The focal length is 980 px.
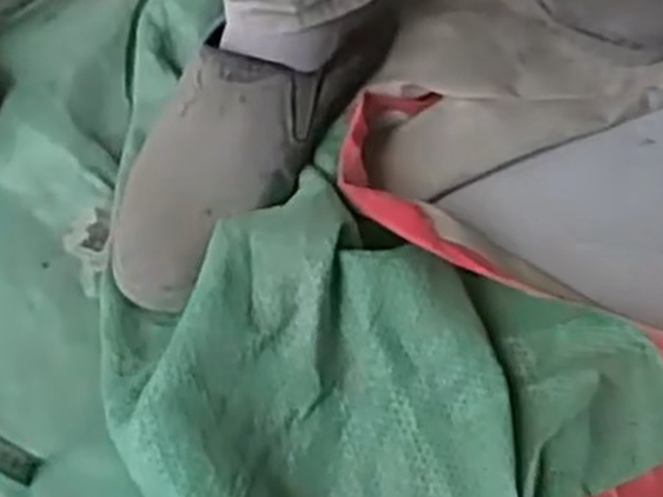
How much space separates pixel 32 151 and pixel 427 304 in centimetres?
29.6

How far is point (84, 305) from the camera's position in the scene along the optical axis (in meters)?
0.629

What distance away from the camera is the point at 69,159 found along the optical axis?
2.211 ft

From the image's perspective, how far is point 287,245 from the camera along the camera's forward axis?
0.543 meters

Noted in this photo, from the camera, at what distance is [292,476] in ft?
1.762

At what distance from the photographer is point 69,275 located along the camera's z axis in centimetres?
64.1

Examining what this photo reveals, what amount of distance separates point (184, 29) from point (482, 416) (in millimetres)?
353

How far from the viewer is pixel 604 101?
647 millimetres

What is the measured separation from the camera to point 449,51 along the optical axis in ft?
2.179

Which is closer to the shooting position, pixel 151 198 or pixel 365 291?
pixel 365 291

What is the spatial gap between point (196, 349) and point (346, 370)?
0.085 meters

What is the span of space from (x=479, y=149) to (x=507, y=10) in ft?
0.366

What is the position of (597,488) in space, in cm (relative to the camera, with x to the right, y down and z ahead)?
(14.9, 13.5, 53.3)

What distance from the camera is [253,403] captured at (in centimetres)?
53.2

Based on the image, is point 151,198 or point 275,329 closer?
point 275,329

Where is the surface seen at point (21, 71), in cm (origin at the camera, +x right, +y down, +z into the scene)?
(-20.8, -12.1, 71.3)

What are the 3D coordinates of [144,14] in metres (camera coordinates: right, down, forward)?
(-0.127, -0.163, 0.717)

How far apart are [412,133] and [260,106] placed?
108mm

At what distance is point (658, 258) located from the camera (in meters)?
0.610
